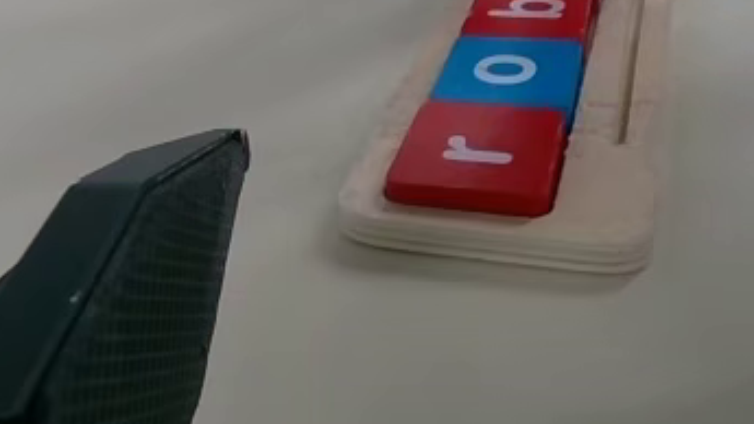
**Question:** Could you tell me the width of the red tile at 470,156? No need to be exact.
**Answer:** Roughly 0.03 metres

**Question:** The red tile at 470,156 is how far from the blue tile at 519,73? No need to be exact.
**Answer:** Roughly 0.03 metres

